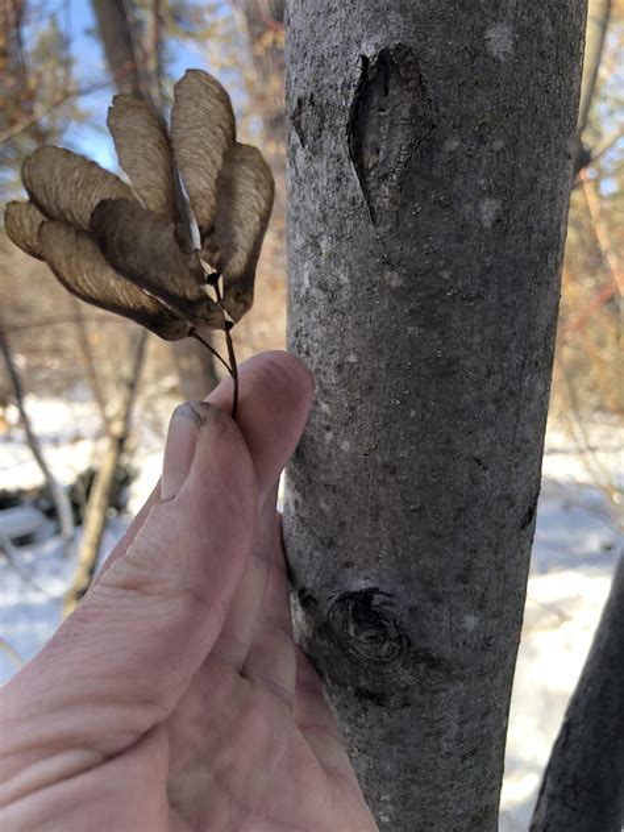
What is the longest dimension of the bark knot?
=> 0.018 m.
How wide should I open the fingers to get around the winged seed near x=202, y=140?
=> 0.012 m.
Give me the width of the thin twig near x=229, y=349, please.
=> 0.001 m.
